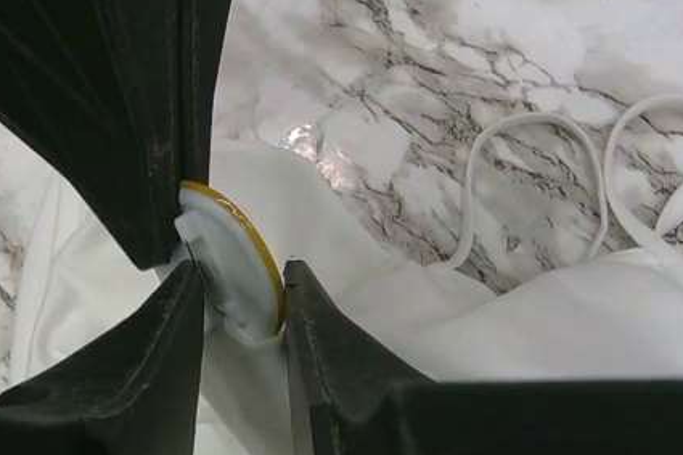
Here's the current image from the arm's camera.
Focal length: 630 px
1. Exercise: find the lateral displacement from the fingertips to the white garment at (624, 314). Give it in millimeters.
Right by 117 mm
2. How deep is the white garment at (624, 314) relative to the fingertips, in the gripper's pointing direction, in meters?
0.015 m
